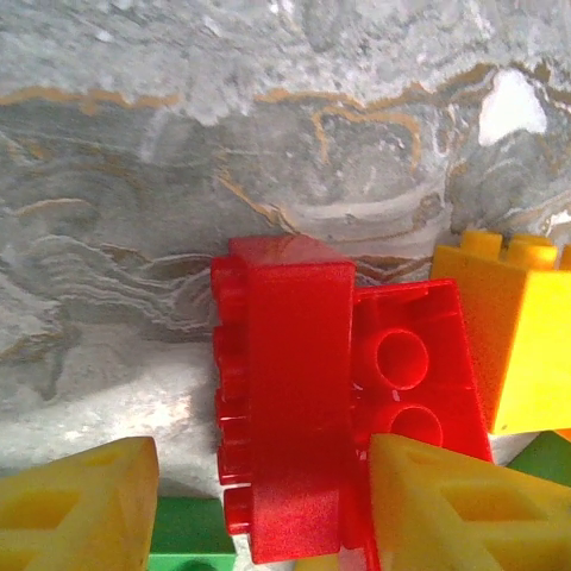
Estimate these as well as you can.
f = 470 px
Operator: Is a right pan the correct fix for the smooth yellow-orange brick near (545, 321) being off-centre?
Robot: yes
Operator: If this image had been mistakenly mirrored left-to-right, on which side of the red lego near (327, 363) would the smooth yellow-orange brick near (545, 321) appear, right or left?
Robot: left
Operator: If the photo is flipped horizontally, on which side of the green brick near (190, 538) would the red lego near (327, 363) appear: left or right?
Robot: left
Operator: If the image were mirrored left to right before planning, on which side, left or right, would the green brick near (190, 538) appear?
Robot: right
